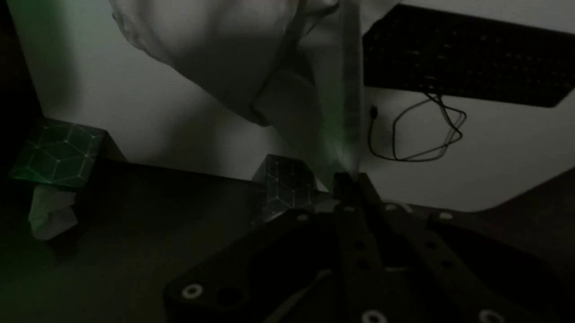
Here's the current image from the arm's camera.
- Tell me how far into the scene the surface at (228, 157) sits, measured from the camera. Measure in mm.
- about 751 millimeters
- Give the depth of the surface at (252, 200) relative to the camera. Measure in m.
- about 0.777 meters
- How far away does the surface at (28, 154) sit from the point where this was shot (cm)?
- about 56.1 centimeters
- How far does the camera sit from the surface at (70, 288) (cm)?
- about 55.4 centimeters
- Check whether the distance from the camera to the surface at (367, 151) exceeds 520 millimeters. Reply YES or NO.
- YES
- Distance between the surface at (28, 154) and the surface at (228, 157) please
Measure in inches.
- about 14.2 inches
